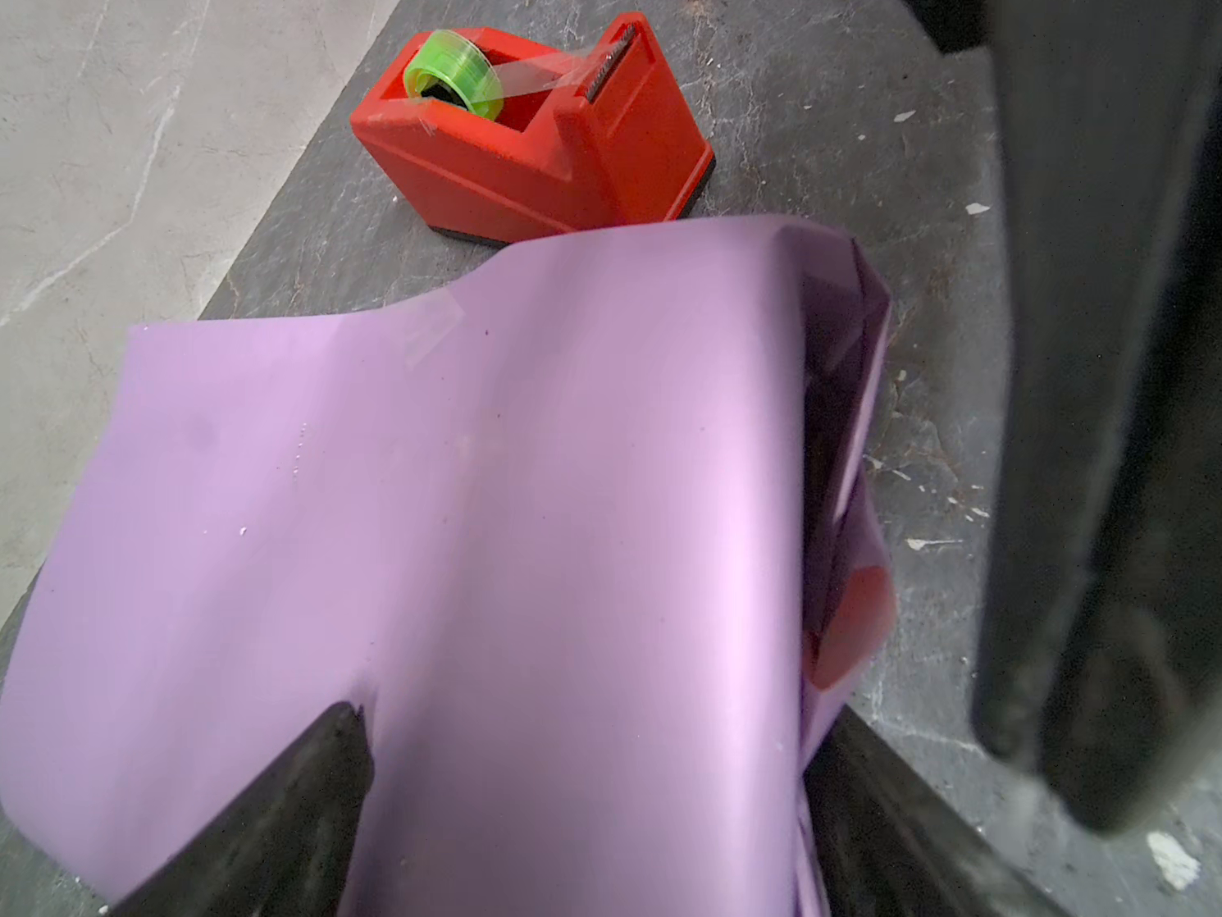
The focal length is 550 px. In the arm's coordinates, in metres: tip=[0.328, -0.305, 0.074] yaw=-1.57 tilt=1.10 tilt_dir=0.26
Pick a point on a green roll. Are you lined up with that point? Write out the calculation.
Green roll: pixel (454, 74)
Spot straight below the gripper: (580, 746)
Error right in the picture ≈ -0.046 m
Error up in the picture ≈ 0.223 m
Picture right, in the arm's axes = (cos(yaw), sin(yaw)) = (cos(-1.57), sin(-1.57)) = (0.001, -1.000)
Picture up, in the arm's axes = (-sin(yaw), cos(yaw)) = (1.000, 0.001)
Move = error right · picture right + error up · picture up = -0.046 · (0.001, -1.000) + 0.223 · (1.000, 0.001) = (0.223, 0.046) m
Target = tip + move = (0.328, -0.305) + (0.223, 0.046) = (0.551, -0.259) m
Length of the move = √(0.223² + 0.046²) = 0.228 m
Lined up (within 0.02 m)? 0.228 ≥ 0.02, so no
